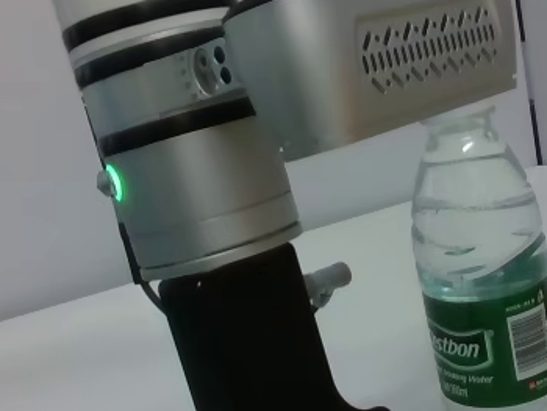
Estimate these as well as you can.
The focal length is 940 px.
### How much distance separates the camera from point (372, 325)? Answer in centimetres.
63.4 cm

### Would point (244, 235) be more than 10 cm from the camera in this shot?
yes

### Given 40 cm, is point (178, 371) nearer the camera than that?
no

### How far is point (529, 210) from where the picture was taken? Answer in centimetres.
40.6 cm

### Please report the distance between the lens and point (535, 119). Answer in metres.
0.920 m

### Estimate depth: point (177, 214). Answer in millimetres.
279 mm

